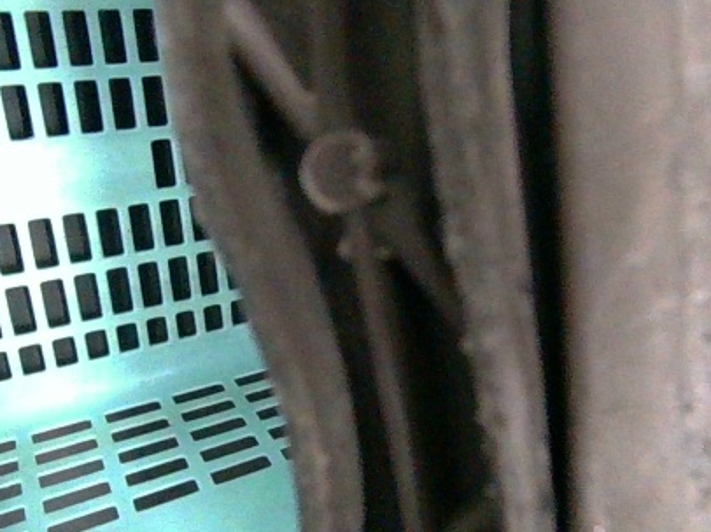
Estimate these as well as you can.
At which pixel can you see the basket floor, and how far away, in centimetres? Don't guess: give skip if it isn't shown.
(6,196), 28.3cm
